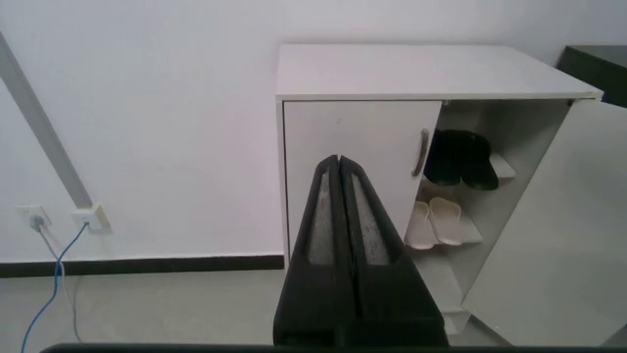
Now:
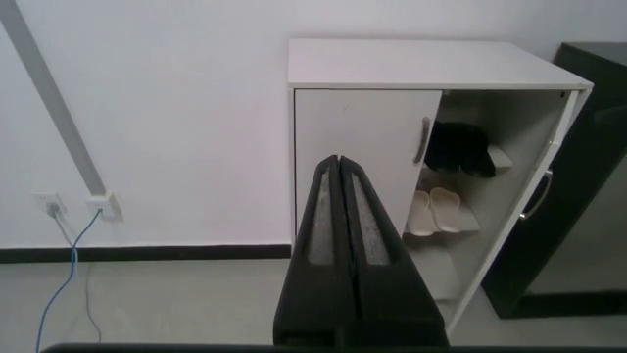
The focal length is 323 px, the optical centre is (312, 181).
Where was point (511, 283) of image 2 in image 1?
hidden
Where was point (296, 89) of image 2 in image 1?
[285, 101]
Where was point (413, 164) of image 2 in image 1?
[412, 177]
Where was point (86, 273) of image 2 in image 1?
[74, 287]
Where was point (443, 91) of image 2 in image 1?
[443, 102]
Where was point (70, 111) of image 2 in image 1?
[51, 121]
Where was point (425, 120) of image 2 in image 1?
[424, 132]
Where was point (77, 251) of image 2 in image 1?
[64, 265]
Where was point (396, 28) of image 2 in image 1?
[392, 33]
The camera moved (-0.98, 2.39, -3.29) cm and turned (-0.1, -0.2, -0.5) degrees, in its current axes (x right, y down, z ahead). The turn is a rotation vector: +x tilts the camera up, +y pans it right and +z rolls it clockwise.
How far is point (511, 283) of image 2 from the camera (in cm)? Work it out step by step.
Match in image 1: hidden, so can't triangulate
Estimated depth ≈ 84.4 cm
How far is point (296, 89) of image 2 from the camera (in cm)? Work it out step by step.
Match in image 1: (285, 101)
Lens distortion: small
Without the rotation = (285, 101) rotated by (0.1, 0.2, 0.5) degrees = (287, 100)
Shift in y = 100 − 89 = 11 px
Pixels from centre = 100 − 181 = -81 px
Depth = (focal length × move down − pixels from centre × move ahead) ÷ shift = (323 × 2.39 − (-81) × (-3.29)) ÷ 11 = (771.97 − 266.49) ÷ 11 = 505.48 ÷ 11 = 46.0 cm
